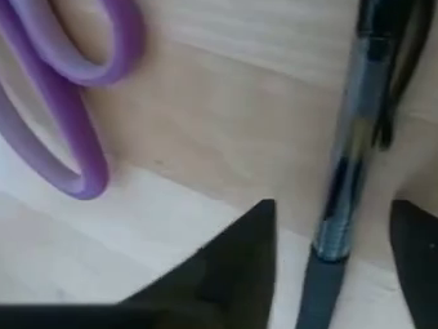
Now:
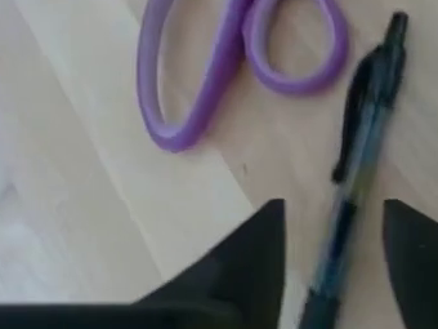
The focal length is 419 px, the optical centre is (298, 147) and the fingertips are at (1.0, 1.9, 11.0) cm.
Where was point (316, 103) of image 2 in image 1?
[154, 62]
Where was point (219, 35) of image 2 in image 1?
[30, 76]
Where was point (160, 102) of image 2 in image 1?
[60, 159]
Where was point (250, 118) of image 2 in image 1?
[124, 116]
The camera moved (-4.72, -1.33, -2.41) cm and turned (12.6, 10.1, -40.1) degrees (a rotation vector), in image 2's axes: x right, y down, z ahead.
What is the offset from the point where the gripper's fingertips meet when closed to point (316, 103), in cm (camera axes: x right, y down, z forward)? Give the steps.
Match in image 1: (154, 62)
Lens distortion: small
Without the rotation = (154, 62) rotated by (-12.6, -10.1, 40.1) degrees = (142, 47)
Parallax in x = 142 - 316 = -174 px
Pixels from centre = 142 - 298 = -156 px
Depth = (focal length × move right - pixels from centre × move ahead) / parallax = (419 × (-4.72) - (-156) × (-2.41)) / (-174) = (-1977.68 - 375.96) / (-174) = -2353.64 / (-174) = 13.5 cm
Right of the camera = (x - centre x) × depth / focal length = (316 - 298) × 13.5 / 419 = 0.6 cm
Down from the camera = (y - centre y) × depth / focal length = (103 - 147) × 13.5 / 419 = -1.4 cm
From the fingertips = (right, down, depth) - fingertips = (0.6, -1.4, 13.5) - (1.0, 1.9, 11.0) = (-0.4, -3.3, 2.5) cm
Between the fingers? no
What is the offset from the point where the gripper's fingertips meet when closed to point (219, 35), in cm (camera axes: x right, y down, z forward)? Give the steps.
Match in image 1: (30, 76)
Lens distortion: small
Without the rotation = (30, 76) rotated by (-12.6, -10.1, 40.1) degrees = (29, -31)
Parallax in x = 29 - 219 = -190 px
Pixels from centre = 29 - 298 = -269 px
Depth = (focal length × move right - pixels from centre × move ahead) / parallax = (419 × (-4.72) - (-269) × (-2.41)) / (-190) = (-1977.68 - 648.29) / (-190) = -2625.97 / (-190) = 13.8 cm
Right of the camera = (x - centre x) × depth / focal length = (219 - 298) × 13.8 / 419 = -2.6 cm
Down from the camera = (y - centre y) × depth / focal length = (35 - 147) × 13.8 / 419 = -3.7 cm
From the fingertips = (right, down, depth) - fingertips = (-2.6, -3.7, 13.8) - (1.0, 1.9, 11.0) = (-3.6, -5.6, 2.8) cm
Between the fingers? no
